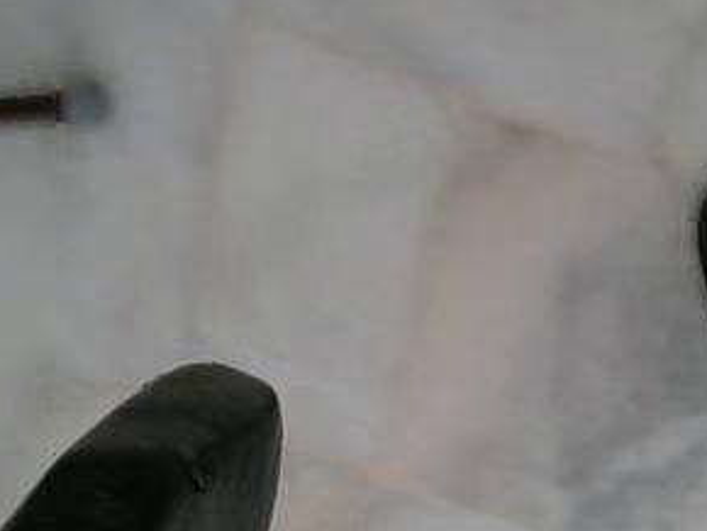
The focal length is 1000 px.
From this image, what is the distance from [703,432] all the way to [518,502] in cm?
12.8

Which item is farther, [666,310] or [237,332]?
[237,332]

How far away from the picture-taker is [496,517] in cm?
64.0

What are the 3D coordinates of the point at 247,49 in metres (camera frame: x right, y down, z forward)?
(-0.063, -0.134, 0.657)

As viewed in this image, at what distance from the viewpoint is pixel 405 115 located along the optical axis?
63.3 centimetres

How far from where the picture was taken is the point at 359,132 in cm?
64.2

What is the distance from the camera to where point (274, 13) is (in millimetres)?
650

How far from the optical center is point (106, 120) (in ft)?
2.261

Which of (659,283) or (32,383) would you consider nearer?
(659,283)

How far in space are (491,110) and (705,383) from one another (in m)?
0.215

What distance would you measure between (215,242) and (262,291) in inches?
1.70

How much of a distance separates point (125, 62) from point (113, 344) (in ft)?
0.606

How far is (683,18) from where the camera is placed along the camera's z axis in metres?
0.581

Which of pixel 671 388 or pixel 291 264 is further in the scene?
pixel 291 264

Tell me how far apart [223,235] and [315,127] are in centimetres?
9.3

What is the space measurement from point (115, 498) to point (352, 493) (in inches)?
24.07

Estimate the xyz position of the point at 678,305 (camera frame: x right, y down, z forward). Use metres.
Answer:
(0.199, 0.024, 0.593)

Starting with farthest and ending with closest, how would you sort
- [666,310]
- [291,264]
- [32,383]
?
[32,383] > [291,264] > [666,310]

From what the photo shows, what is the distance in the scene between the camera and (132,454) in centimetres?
7.8

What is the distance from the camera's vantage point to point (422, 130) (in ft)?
2.070

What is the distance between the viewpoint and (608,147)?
59.9 centimetres

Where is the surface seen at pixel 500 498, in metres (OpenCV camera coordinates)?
(0.096, 0.151, 0.638)

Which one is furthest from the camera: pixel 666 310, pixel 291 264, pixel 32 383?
pixel 32 383
